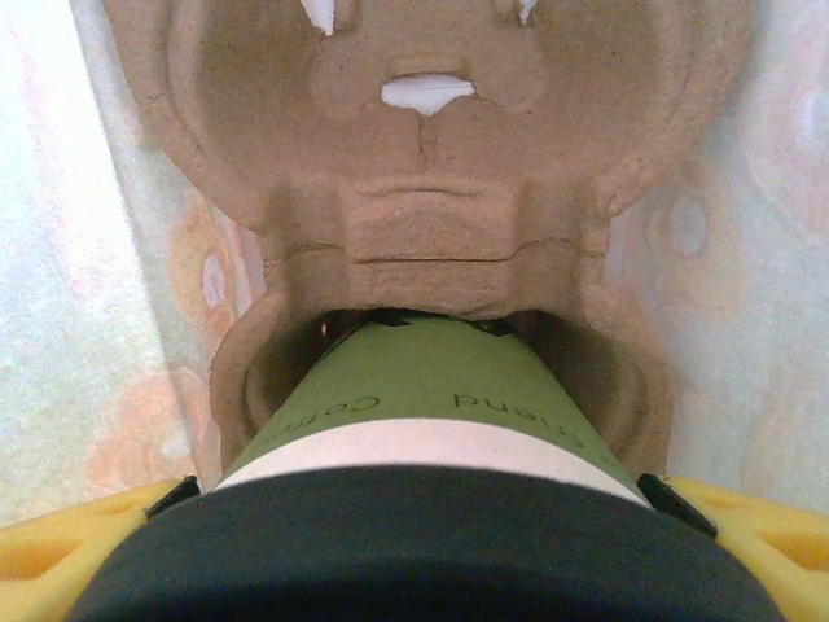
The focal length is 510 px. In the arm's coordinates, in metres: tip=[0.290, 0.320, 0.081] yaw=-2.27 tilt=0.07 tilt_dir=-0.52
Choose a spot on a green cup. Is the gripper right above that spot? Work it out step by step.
Green cup: pixel (428, 390)
Spot straight below the gripper: (417, 345)
Gap right in the picture ≈ 0.002 m
Gap up in the picture ≈ 0.024 m, after correcting for the viewing angle (in raw pixels, the point is below the landing spot)
Picture right, in the arm's axes = (cos(yaw), sin(yaw)) = (cos(-2.27), sin(-2.27)) = (-0.644, -0.765)
Picture up, in the arm's axes = (-sin(yaw), cos(yaw)) = (0.765, -0.644)
Move = gap right · picture right + gap up · picture up = 0.002 · (-0.644, -0.765) + 0.024 · (0.765, -0.644) = (0.017, -0.017) m
Goal = tip + move = (0.290, 0.320) + (0.017, -0.017) = (0.307, 0.303) m
Length of the move = √(0.017² + (-0.017)²) = 0.024 m
Lined up (within 0.02 m)? 0.024 ≥ 0.02, so no
